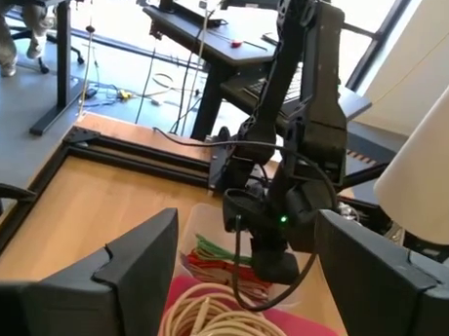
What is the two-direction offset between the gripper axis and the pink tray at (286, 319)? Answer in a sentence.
Move 8.7 centimeters right and 29.6 centimeters down to align with the pink tray.

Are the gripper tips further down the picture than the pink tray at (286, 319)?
No.

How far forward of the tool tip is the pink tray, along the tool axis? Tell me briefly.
About 24.6 centimeters along the axis.

